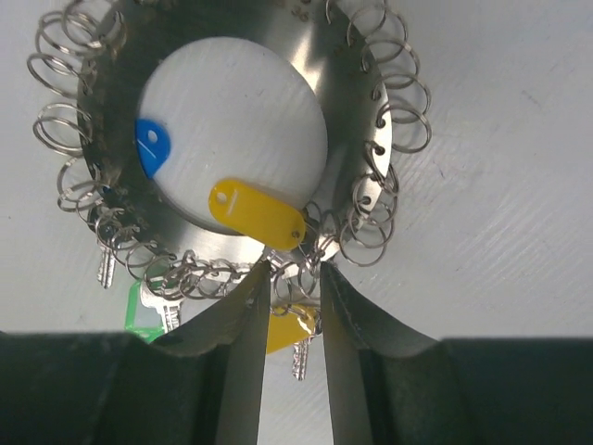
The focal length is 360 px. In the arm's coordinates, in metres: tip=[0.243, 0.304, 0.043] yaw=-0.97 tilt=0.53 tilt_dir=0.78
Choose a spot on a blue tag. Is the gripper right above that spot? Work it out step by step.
Blue tag: pixel (153, 141)
Going straight down, the gripper lands at: (299, 248)
Gap right in the picture ~ -0.067 m
Gap up in the picture ~ 0.049 m
Picture right, in the arm's axes = (cos(yaw), sin(yaw)) = (cos(-0.97), sin(-0.97)) = (0.565, -0.825)
Picture up, in the arm's axes = (-sin(yaw), cos(yaw)) = (0.825, 0.565)
Move = gap right * picture right + gap up * picture up = -0.067 * (0.565, -0.825) + 0.049 * (0.825, 0.565) = (0.003, 0.083) m
Goal = tip + move = (0.243, 0.304) + (0.003, 0.083) = (0.246, 0.387) m
Length of the move = sqrt(0.003**2 + 0.083**2) = 0.083 m
Lined up (within 0.02 m)? 0.083 >= 0.02, so no
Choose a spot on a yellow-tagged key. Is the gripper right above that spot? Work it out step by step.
Yellow-tagged key: pixel (244, 209)
Going straight down, the gripper lands at: (299, 248)
Gap right in the picture ~ -0.026 m
Gap up in the picture ~ 0.018 m
Picture right, in the arm's axes = (cos(yaw), sin(yaw)) = (cos(-0.97), sin(-0.97)) = (0.565, -0.825)
Picture up, in the arm's axes = (-sin(yaw), cos(yaw)) = (0.825, 0.565)
Move = gap right * picture right + gap up * picture up = -0.026 * (0.565, -0.825) + 0.018 * (0.825, 0.565) = (0.000, 0.032) m
Goal = tip + move = (0.243, 0.304) + (0.000, 0.032) = (0.243, 0.336) m
Length of the move = sqrt(0.000**2 + 0.032**2) = 0.032 m
Lined up (within 0.02 m)? 0.032 >= 0.02, so no
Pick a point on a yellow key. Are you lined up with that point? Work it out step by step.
Yellow key: pixel (289, 329)
Going straight down, the gripper lands at: (299, 248)
Gap right in the picture ~ -0.006 m
Gap up in the picture ~ -0.049 m
Picture right, in the arm's axes = (cos(yaw), sin(yaw)) = (cos(-0.97), sin(-0.97)) = (0.565, -0.825)
Picture up, in the arm's axes = (-sin(yaw), cos(yaw)) = (0.825, 0.565)
Move = gap right * picture right + gap up * picture up = -0.006 * (0.565, -0.825) + (-0.049) * (0.825, 0.565) = (-0.044, -0.023) m
Goal = tip + move = (0.243, 0.304) + (-0.044, -0.023) = (0.199, 0.281) m
Length of the move = sqrt((-0.044)**2 + (-0.023)**2) = 0.050 m
Lined up (within 0.02 m)? 0.050 >= 0.02, so no
